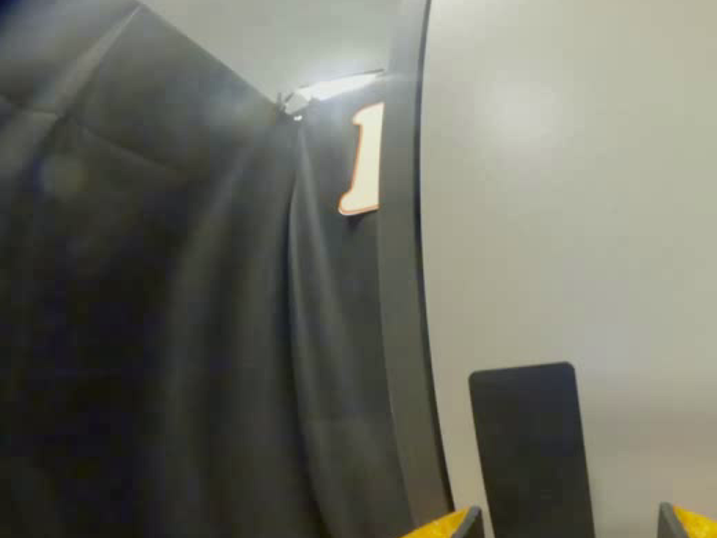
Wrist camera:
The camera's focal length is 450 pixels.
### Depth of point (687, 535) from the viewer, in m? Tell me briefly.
Somewhere near 0.082 m.

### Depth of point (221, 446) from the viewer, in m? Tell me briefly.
Somewhere near 0.737 m.

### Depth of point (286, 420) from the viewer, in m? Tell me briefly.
Somewhere near 0.823 m.

